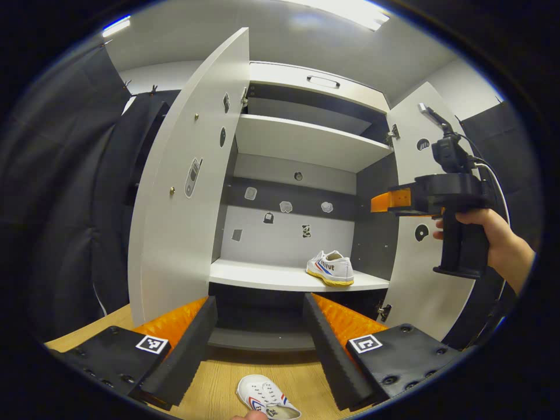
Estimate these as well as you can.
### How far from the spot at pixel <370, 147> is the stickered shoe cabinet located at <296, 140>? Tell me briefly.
~0.246 m

